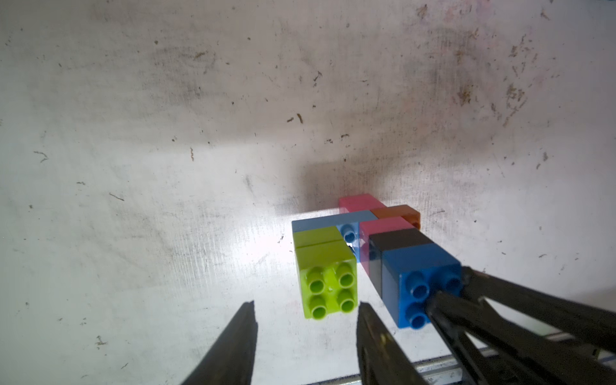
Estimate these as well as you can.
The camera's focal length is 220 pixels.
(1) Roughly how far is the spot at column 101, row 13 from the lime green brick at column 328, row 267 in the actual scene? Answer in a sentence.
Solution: I get 23 centimeters.
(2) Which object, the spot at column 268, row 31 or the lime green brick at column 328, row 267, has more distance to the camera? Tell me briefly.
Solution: the spot at column 268, row 31
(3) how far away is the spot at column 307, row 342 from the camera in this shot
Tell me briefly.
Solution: About 25 centimeters.
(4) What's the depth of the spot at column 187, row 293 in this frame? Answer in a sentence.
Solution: It's 21 centimeters away.
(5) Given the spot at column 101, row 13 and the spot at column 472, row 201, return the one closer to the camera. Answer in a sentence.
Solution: The spot at column 101, row 13 is closer.
